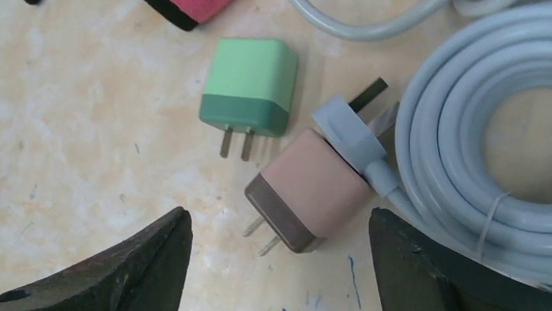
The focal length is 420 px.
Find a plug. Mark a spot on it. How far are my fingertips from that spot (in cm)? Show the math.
Where the fingertips would meet: at (283, 215), depth ≈ 14.9 cm
Plug: at (253, 71), depth ≈ 20.5 cm
Forward = object depth − fingertip depth = 20.5 − 14.9 = 5.6 cm
Right of the fingertips ≈ -1.6 cm
Down from the fingertips ≈ -6.2 cm
Straight-line distance = √(forward² + right² + down²) = √(5.6² + (-1.6)² + (-6.2)²) = 8.5 cm
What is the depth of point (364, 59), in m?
0.213
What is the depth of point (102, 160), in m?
0.265
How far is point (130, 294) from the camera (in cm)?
8.9
